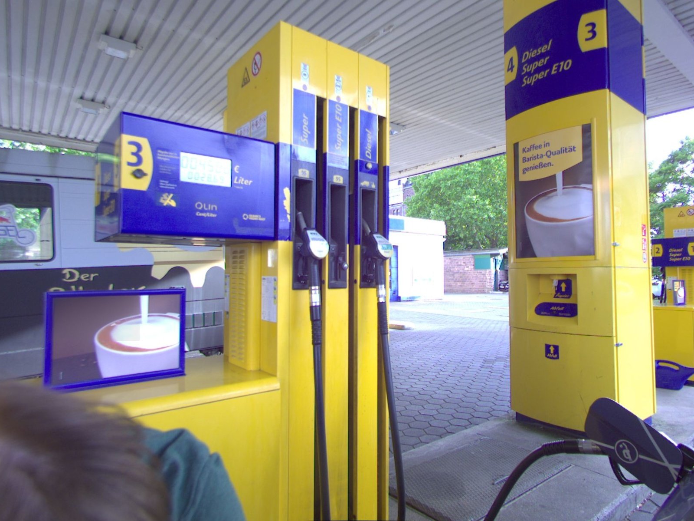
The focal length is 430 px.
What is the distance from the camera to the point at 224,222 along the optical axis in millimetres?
1501

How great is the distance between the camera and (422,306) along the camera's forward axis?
20.1 metres

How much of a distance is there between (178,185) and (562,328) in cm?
1284

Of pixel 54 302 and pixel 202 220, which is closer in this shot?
pixel 202 220

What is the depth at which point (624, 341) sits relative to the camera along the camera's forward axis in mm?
9331

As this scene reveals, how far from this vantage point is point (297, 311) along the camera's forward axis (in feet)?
57.2

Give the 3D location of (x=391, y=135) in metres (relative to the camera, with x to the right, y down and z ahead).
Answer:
(0.21, -0.56, 1.99)

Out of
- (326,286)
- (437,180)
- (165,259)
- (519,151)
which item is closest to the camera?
(519,151)

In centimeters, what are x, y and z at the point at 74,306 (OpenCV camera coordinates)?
(-280, 46, 453)

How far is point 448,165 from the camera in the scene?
1287cm

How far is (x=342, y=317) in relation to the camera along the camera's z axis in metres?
10.4

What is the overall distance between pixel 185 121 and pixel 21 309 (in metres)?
4.09

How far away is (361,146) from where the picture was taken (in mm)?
1920

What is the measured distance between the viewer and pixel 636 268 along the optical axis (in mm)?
3423

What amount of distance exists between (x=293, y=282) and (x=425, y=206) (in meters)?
25.1

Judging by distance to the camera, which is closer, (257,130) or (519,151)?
(257,130)

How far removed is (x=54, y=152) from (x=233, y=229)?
13.7 ft

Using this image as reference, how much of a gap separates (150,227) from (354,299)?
930 centimetres

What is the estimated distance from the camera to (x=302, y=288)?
20943 mm

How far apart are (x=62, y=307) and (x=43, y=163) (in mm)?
1448

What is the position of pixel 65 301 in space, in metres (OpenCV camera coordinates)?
(-2.89, 0.41, 4.52)

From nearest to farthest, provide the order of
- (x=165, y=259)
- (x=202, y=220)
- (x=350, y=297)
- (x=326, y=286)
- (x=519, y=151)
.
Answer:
(x=202, y=220) → (x=519, y=151) → (x=165, y=259) → (x=350, y=297) → (x=326, y=286)
